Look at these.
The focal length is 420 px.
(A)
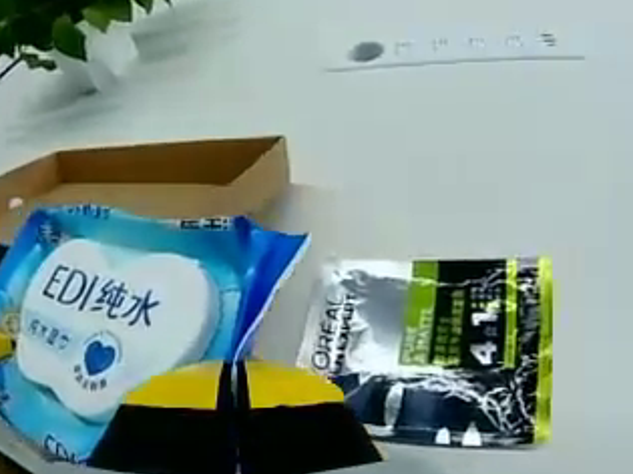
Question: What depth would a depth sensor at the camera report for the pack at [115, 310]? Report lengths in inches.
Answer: 5.8

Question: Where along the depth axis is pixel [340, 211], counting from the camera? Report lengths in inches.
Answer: 12.9

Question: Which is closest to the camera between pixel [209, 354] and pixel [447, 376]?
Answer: pixel [209, 354]

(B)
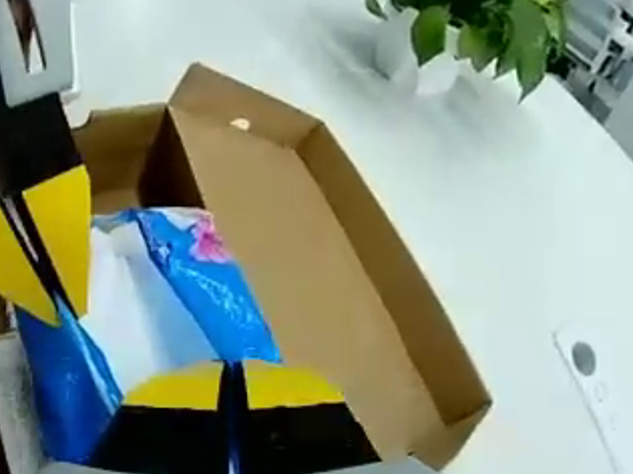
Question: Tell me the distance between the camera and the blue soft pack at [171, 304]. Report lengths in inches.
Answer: 5.4

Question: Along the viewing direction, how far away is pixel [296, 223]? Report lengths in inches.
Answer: 12.6

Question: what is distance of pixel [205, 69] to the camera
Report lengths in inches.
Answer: 11.7

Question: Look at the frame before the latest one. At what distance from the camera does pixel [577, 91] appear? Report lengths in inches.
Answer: 12.7

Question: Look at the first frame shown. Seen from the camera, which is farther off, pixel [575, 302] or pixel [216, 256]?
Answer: pixel [575, 302]

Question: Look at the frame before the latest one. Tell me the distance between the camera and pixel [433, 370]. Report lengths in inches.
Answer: 9.3

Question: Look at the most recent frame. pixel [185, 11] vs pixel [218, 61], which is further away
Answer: pixel [185, 11]

